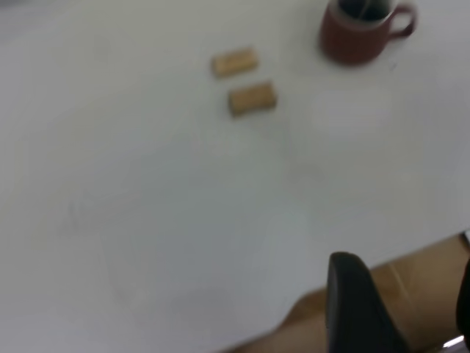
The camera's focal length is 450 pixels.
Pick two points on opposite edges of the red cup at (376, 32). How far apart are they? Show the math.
Real size ≈ 13.4 cm
Opposite edges: (319, 32), (412, 32)
Size in pixels = 412 - 319 = 93 px
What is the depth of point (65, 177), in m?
0.58
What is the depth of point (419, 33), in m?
0.64
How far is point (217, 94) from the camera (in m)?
0.61
